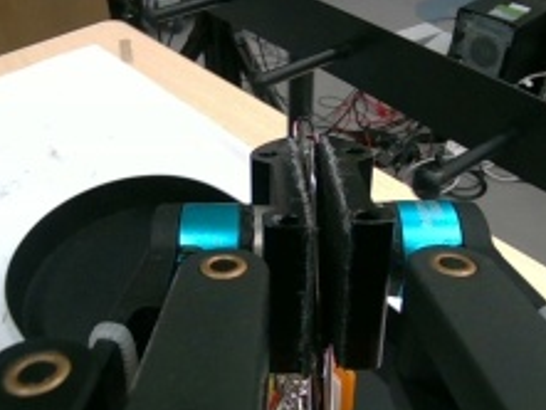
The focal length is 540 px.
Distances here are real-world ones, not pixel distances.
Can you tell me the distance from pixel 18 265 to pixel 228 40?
118.0 centimetres

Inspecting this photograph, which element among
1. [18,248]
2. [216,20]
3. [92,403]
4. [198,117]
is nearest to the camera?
[92,403]

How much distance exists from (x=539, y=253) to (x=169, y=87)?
41.09 inches

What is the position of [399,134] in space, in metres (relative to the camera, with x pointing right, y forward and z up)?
(0.372, 1.602, 0.208)

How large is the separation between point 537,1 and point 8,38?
1616mm

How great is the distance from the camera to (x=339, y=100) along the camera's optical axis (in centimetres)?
184.6

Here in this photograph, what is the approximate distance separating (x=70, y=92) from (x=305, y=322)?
50.5 cm

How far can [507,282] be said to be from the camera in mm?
71

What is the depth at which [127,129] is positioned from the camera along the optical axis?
0.480 meters

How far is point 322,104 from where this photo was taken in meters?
1.828

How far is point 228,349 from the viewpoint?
59 millimetres

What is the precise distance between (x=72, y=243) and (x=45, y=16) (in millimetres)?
1702

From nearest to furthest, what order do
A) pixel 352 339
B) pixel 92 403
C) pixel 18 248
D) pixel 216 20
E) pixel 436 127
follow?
pixel 92 403, pixel 352 339, pixel 436 127, pixel 18 248, pixel 216 20

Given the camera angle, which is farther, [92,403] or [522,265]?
[522,265]

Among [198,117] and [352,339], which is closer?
[352,339]

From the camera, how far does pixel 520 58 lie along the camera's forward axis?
142.7cm

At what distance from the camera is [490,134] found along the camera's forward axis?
0.525ft

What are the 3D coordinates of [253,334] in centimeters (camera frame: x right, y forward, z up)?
(-0.2, 6.2, -1.5)

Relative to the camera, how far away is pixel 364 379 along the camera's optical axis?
29.1 centimetres

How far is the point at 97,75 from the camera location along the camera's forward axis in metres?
0.557

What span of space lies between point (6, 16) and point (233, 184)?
166.4cm

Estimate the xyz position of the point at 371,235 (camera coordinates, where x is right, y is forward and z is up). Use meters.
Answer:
(0.015, 0.084, -0.005)

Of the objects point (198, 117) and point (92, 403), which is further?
point (198, 117)
